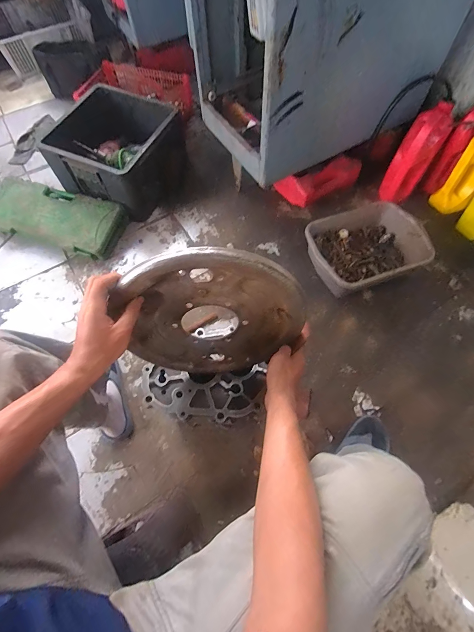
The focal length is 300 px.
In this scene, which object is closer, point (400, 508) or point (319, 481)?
point (400, 508)

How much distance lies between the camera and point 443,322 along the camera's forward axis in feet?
3.051

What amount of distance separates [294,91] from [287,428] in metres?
0.768

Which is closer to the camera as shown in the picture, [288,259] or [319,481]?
[319,481]

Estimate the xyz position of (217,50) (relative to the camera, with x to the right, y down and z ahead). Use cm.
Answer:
(-6.2, -85.4, 97.3)

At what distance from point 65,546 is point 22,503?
78 mm

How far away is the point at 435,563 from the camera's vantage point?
2.250 feet

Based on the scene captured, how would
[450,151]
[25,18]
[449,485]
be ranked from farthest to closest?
[25,18] > [450,151] > [449,485]

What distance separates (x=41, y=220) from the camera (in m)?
1.042

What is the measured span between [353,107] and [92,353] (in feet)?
3.119

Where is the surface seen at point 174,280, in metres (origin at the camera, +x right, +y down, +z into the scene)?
(-0.084, -0.048, 0.409)

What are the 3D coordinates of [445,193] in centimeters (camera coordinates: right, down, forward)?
(70.3, -41.2, 101.9)

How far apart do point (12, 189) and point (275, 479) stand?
4.313 feet

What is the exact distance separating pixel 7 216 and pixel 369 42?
121.2 centimetres

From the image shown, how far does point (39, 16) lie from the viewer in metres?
1.626

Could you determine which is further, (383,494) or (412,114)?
(412,114)

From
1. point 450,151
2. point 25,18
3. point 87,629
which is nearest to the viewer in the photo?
point 87,629

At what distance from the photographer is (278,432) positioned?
0.386m

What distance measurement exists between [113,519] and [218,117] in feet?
4.023

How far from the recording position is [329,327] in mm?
933

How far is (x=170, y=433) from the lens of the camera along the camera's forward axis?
2.641 feet

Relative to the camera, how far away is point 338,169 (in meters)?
1.122

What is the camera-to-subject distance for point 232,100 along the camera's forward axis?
1.096 m
